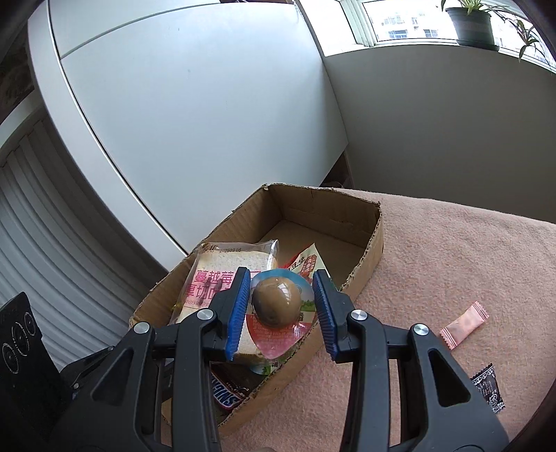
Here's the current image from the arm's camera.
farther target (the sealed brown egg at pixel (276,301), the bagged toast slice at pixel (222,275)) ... The bagged toast slice
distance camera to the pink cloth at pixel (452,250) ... 16.9 cm
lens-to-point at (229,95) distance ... 31.9 cm
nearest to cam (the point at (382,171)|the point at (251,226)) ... The point at (251,226)
